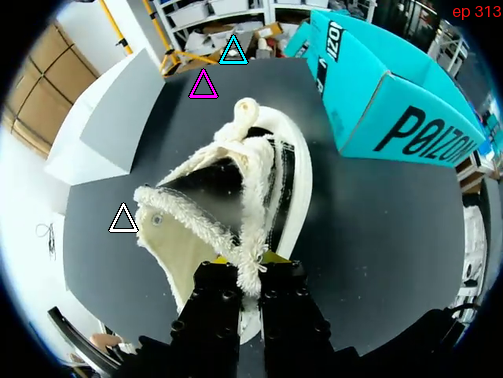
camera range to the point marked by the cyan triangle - 114 cm
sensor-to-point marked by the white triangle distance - 24 cm
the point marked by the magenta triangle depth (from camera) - 33 cm
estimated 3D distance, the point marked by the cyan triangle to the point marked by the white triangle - 159 cm
